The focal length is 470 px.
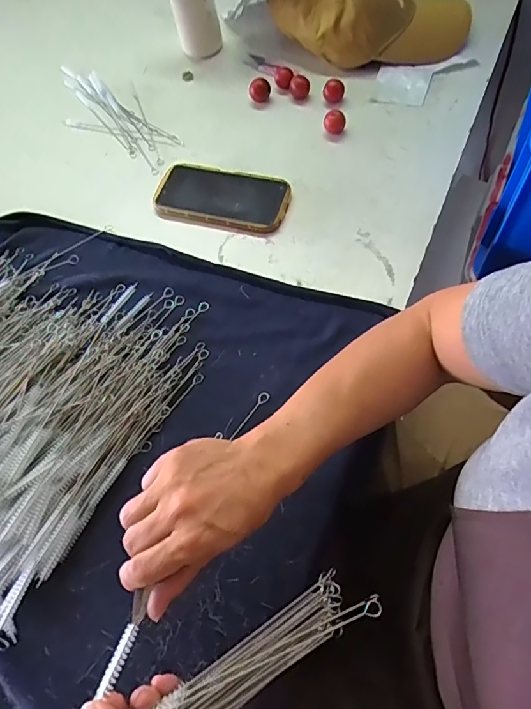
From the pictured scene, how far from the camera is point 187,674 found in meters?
0.386

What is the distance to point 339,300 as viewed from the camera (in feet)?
1.695

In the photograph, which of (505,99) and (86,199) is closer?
(86,199)

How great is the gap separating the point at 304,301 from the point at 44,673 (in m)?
0.413

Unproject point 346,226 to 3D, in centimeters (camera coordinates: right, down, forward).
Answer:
(9.7, -15.3, 56.2)

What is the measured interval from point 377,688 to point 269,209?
536 millimetres

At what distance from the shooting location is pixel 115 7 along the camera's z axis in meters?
0.827

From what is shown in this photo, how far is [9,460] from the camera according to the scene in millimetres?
427

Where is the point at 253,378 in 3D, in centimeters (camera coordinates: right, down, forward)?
(-1.3, 2.5, 49.2)

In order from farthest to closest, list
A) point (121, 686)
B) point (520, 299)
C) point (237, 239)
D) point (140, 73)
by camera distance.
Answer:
point (140, 73) > point (237, 239) > point (121, 686) > point (520, 299)

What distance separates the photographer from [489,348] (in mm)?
305

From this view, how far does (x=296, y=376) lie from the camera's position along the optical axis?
19.22 inches

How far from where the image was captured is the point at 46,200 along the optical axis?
0.618 metres

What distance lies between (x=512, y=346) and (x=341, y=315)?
230 mm

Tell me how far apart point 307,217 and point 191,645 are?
46.2 centimetres

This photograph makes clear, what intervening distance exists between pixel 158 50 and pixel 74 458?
0.649 meters

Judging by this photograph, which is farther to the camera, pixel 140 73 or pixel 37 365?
pixel 140 73

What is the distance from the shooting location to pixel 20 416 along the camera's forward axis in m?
0.451

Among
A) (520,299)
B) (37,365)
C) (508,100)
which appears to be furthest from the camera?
(508,100)

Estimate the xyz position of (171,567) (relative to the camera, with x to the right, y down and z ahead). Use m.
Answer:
(-0.057, 0.130, 0.287)

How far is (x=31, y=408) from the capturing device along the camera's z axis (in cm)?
45.8

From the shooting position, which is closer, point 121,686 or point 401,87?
point 121,686

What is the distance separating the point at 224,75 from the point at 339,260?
0.363 metres
